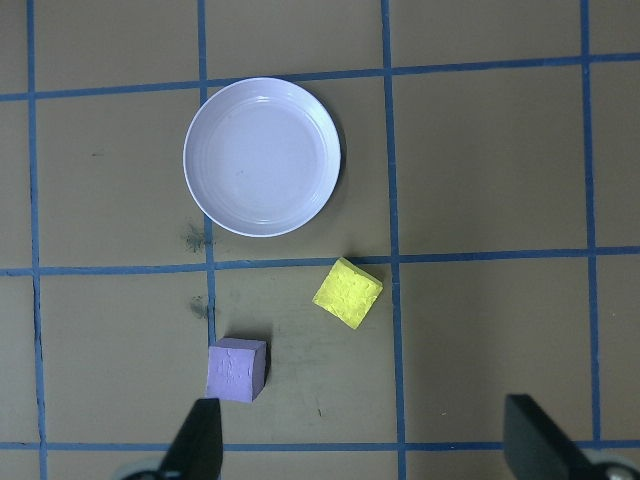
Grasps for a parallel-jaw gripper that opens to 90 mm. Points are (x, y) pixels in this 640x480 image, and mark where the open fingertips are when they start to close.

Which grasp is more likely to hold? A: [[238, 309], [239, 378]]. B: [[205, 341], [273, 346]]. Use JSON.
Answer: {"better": "B", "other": "finger_hits_object"}

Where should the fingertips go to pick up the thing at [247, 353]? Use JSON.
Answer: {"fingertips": [[206, 348], [269, 383]]}

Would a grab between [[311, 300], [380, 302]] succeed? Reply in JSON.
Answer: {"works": true}

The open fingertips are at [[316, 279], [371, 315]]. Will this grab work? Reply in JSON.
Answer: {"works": true}

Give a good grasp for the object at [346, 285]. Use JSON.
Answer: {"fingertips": [[319, 272], [377, 309]]}

